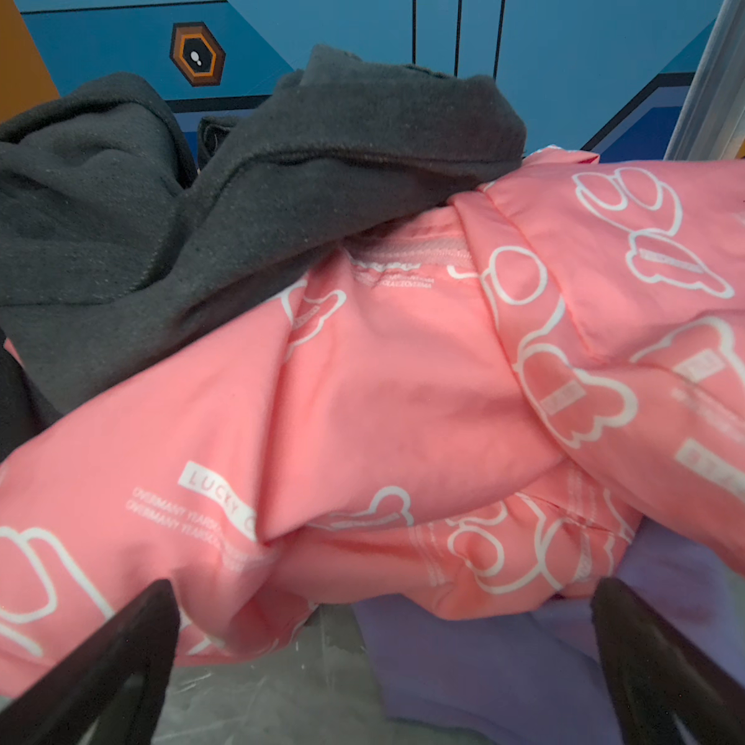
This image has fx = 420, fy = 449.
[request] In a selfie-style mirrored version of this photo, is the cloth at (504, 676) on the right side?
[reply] no
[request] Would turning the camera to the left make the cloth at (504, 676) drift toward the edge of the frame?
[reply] yes
